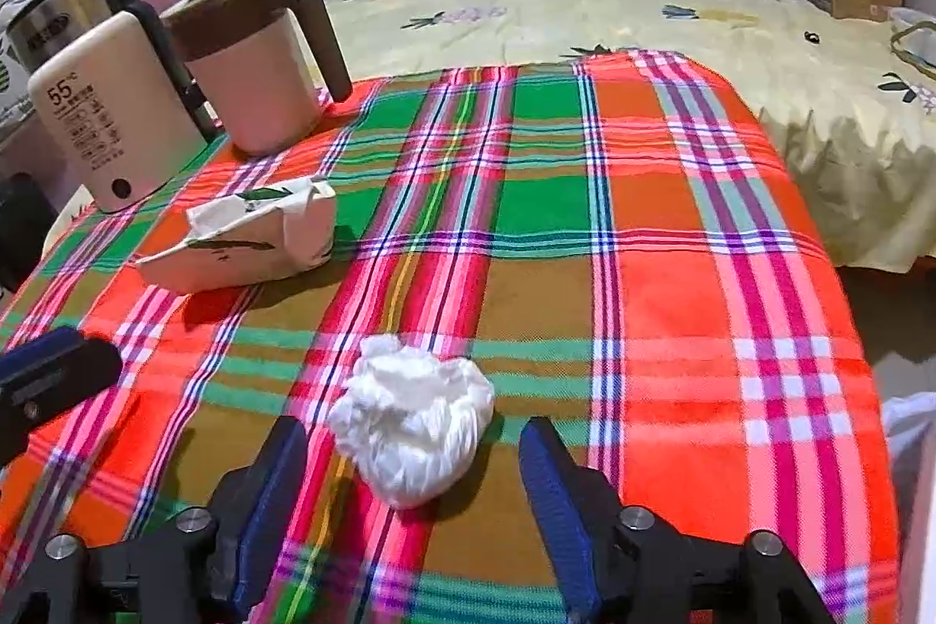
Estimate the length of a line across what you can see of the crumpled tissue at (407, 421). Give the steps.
Physical size ≈ 4.1 cm
Opposite edges: (373, 493), (438, 357)
Size in the image = √((438 − 373)² + (493 − 357)²) = 151 px
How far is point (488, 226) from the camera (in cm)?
20.2
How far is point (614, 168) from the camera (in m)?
0.207
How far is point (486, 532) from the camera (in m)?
0.120
